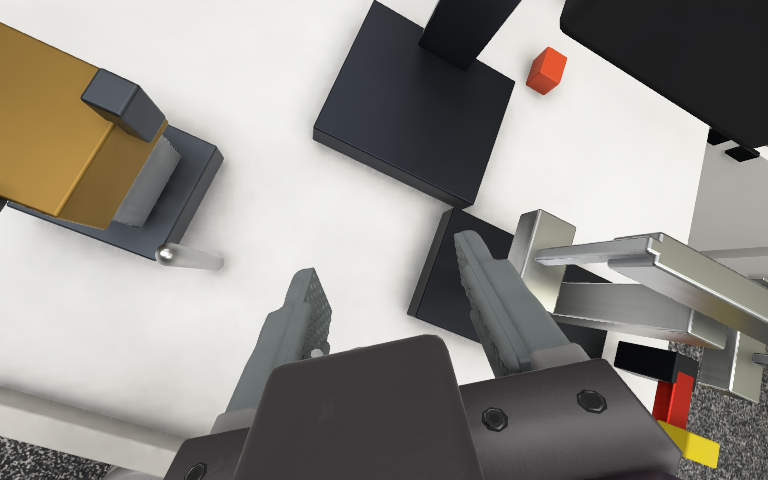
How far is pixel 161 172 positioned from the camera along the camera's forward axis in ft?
0.83

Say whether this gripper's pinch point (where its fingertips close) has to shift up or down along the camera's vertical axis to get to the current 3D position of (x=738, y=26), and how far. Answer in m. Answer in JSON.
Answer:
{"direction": "up", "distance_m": 0.044}

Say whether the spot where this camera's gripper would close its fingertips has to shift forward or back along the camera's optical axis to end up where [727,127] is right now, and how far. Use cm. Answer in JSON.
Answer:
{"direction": "back", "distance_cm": 10.3}

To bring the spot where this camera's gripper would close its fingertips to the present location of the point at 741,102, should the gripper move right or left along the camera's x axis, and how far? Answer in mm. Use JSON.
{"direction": "right", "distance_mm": 53}

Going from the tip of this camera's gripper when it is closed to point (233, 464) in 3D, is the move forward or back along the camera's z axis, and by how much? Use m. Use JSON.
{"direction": "back", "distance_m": 0.092}

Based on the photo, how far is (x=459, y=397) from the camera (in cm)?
4.4

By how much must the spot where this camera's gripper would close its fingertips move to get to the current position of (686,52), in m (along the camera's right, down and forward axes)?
(0.041, -0.044, -0.111)

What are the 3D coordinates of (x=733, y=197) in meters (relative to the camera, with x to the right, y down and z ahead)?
(0.664, -0.081, 0.614)

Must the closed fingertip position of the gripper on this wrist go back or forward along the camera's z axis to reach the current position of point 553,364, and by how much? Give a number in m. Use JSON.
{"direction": "back", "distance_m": 0.081}

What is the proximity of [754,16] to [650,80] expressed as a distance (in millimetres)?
13

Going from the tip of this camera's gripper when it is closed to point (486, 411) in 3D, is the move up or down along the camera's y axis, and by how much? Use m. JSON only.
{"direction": "down", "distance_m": 0.016}

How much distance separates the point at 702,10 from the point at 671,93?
1.4 cm

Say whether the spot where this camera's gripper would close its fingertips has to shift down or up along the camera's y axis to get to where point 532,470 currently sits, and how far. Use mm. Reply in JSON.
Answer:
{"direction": "down", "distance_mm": 21}

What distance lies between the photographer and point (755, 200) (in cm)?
60.0

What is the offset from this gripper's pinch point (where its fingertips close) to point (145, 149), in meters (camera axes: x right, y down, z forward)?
(-0.159, -0.076, 0.054)

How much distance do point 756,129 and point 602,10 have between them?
3.5cm

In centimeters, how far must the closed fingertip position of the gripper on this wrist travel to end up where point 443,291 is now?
17.5

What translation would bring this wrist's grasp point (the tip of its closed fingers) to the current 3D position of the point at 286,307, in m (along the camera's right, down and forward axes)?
(-0.041, 0.010, -0.030)

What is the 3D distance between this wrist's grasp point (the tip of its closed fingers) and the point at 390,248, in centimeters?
18.5

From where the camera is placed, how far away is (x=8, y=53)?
16.9cm
